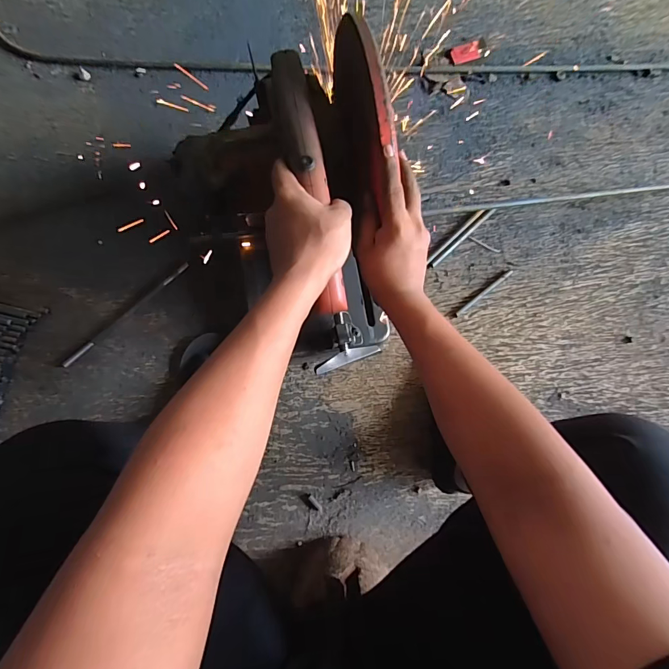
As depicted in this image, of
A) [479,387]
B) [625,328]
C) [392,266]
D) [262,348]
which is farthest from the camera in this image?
[625,328]

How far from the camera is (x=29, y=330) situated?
729 millimetres

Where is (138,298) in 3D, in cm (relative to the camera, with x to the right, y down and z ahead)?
(-39.2, -7.2, 76.3)

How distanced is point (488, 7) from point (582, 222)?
1.850 feet

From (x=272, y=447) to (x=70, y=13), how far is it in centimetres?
105.6

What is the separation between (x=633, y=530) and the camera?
23.0 centimetres

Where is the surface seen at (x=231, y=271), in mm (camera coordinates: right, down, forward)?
(-202, -125, 754)

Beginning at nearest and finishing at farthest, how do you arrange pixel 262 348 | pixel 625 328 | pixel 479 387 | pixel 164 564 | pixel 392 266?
1. pixel 164 564
2. pixel 262 348
3. pixel 479 387
4. pixel 392 266
5. pixel 625 328

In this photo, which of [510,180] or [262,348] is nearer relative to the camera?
[262,348]

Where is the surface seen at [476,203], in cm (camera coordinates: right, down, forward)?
(29.8, -27.6, 80.2)

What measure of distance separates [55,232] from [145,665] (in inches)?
33.06

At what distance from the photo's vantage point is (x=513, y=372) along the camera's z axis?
76.9 cm

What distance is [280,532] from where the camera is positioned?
70.9cm

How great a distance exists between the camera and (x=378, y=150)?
38.2cm

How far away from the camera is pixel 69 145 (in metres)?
0.796

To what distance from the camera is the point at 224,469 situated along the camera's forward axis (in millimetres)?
218

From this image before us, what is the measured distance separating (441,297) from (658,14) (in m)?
0.892

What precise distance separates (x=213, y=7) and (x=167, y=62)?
17.3cm

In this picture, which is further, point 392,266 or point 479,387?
point 392,266

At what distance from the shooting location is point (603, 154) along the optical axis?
0.847m

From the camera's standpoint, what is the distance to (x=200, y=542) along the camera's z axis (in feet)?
0.660

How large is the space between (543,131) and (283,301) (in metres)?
0.862

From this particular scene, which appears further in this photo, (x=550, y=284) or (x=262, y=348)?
(x=550, y=284)
